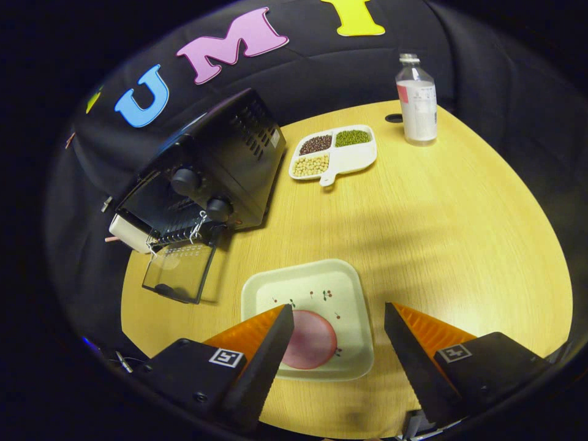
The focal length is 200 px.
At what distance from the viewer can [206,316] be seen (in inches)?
10.96

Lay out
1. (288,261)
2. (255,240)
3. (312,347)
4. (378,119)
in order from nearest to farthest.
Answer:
(312,347) → (288,261) → (255,240) → (378,119)

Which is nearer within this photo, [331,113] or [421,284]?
[421,284]

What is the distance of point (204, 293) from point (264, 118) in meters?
0.374

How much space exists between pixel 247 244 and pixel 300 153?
22.5 centimetres

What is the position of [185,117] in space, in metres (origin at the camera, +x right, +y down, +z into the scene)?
(-0.452, -0.455, 0.598)

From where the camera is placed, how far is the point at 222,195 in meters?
0.252

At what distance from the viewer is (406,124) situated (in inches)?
10.48

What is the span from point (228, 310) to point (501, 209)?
1.381 ft

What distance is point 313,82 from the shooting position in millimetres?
513

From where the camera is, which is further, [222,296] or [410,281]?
[222,296]

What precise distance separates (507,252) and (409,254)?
0.129 m

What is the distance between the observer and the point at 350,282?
20.6 cm

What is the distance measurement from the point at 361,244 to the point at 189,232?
0.890 ft

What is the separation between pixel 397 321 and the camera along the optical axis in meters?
0.104

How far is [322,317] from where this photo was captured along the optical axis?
7.58 inches

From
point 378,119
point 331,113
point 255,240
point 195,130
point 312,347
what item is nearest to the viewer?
point 312,347

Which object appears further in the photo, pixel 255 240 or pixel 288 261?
pixel 255 240

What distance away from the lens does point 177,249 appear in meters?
0.416

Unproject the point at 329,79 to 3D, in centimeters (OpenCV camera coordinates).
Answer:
(8.0, -53.5, 49.9)

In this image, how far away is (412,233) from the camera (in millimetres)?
204

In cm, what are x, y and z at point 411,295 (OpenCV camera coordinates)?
(11.7, 8.9, 16.6)

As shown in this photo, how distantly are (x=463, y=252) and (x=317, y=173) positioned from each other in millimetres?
250
